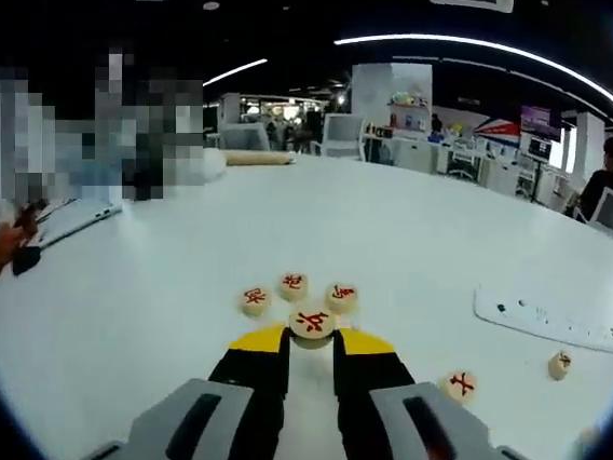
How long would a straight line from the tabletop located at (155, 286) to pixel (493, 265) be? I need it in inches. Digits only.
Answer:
15.7
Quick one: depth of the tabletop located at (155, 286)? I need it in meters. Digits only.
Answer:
0.199
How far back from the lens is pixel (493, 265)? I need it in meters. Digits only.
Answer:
0.217
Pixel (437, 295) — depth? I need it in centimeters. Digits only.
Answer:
18.8
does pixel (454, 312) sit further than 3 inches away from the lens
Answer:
yep
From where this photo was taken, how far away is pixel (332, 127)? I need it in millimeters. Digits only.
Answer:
2175
